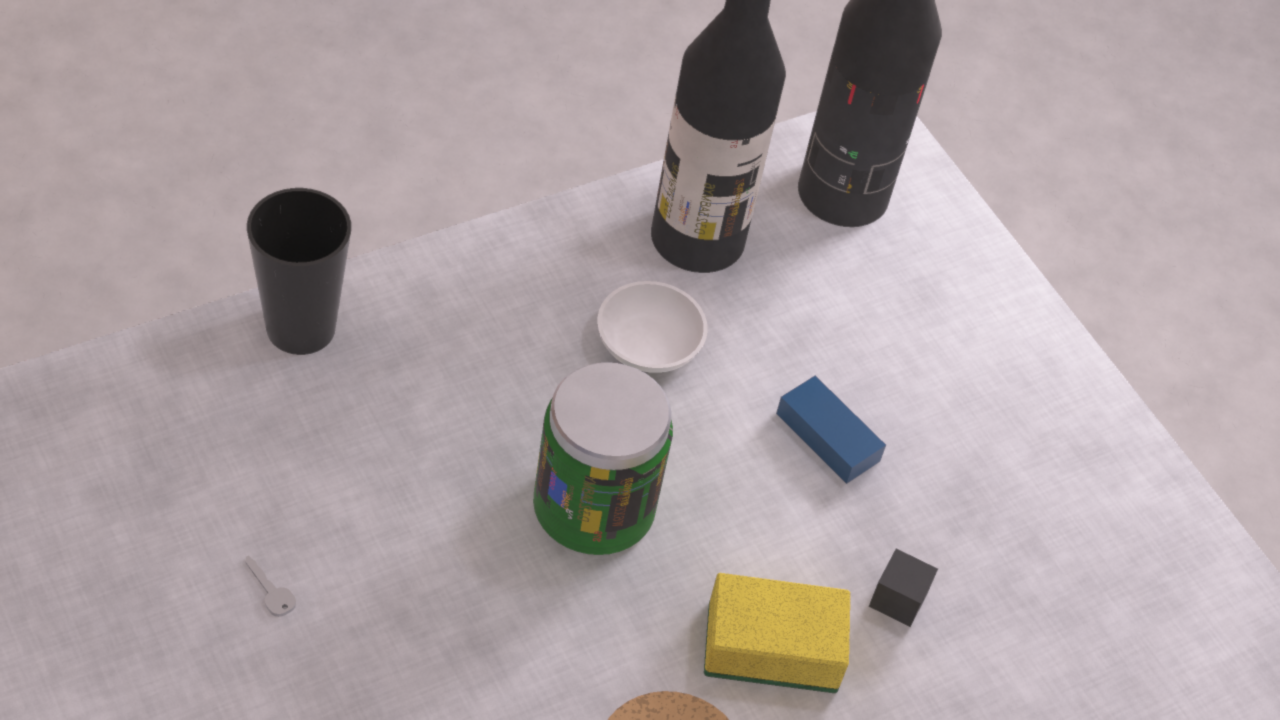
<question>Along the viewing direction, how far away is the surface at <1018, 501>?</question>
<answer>1.53 meters</answer>
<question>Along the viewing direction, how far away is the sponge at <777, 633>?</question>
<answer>1.40 meters</answer>
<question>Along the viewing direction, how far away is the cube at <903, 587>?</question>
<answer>1.44 meters</answer>
